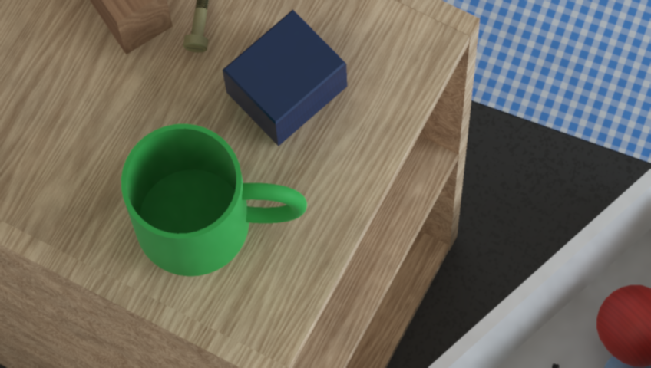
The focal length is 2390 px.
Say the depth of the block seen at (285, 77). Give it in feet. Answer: 4.7
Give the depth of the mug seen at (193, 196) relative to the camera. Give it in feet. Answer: 4.8
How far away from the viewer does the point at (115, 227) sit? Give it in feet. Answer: 4.8
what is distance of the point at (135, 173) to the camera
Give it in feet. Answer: 4.6
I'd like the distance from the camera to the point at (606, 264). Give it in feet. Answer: 6.3
